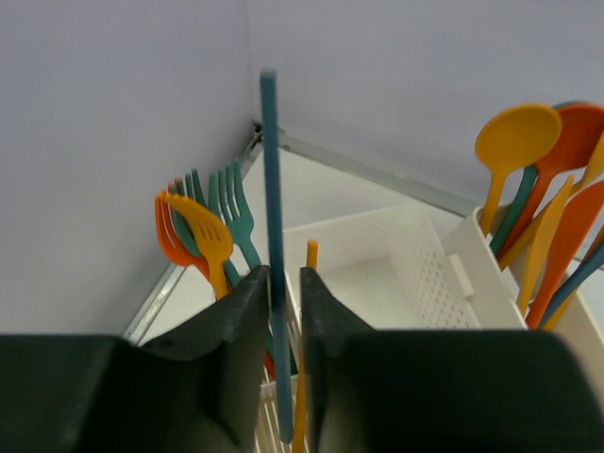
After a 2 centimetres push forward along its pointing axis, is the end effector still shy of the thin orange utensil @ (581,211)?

yes

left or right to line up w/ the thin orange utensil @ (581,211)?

right

